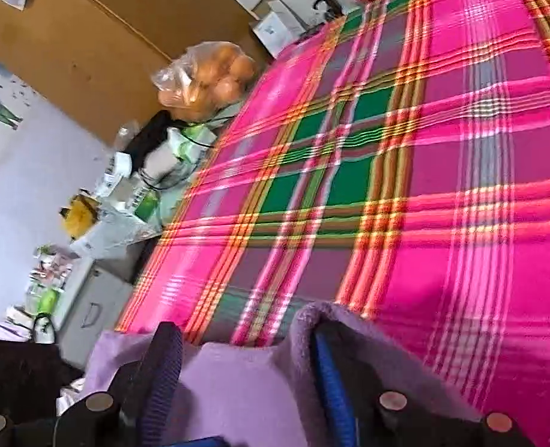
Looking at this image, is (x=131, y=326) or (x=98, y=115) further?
(x=98, y=115)

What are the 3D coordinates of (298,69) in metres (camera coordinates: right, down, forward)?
(0.033, -0.198, 0.448)

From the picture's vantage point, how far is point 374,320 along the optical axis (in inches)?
6.80

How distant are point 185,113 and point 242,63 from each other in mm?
227

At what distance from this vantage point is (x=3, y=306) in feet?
4.27

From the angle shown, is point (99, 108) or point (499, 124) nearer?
point (499, 124)

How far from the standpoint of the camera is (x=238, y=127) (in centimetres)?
46.9

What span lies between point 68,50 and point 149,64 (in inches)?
15.58

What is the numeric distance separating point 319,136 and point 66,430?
29.3cm

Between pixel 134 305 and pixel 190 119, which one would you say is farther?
pixel 190 119

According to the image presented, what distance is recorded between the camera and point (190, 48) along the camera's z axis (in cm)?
94.6

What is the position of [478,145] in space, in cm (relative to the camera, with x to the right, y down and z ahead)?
(11.7, -4.4, 18.4)

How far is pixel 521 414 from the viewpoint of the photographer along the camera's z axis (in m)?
0.10

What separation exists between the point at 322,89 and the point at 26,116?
5.708ft

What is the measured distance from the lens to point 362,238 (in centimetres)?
21.1

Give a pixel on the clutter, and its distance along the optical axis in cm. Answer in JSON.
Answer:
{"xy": [153, 173], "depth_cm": 103.9}

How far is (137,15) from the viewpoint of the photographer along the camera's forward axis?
1.08 metres

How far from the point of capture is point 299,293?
22.2 cm
